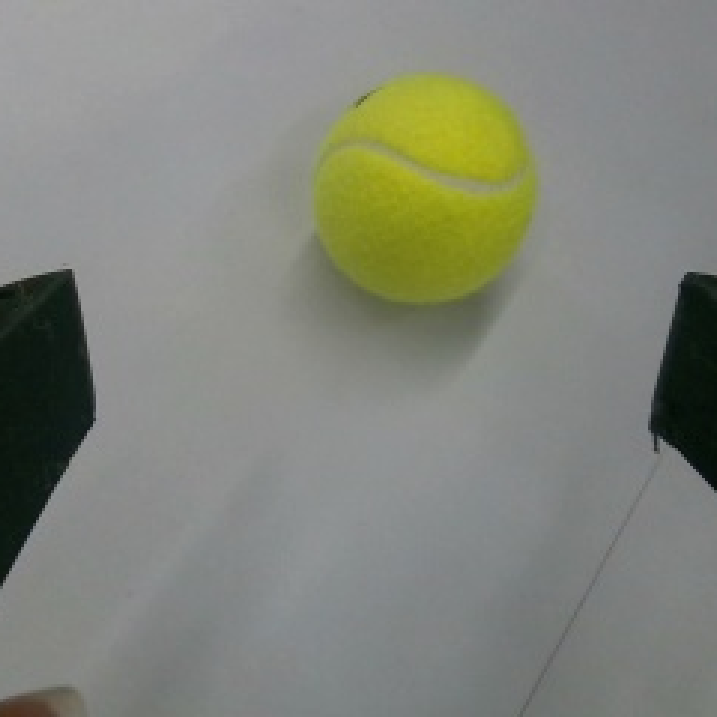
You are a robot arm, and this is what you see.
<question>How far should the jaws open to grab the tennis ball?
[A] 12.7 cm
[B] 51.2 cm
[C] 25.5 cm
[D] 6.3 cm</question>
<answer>[D] 6.3 cm</answer>
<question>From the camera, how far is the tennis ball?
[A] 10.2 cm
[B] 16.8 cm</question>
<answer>[B] 16.8 cm</answer>
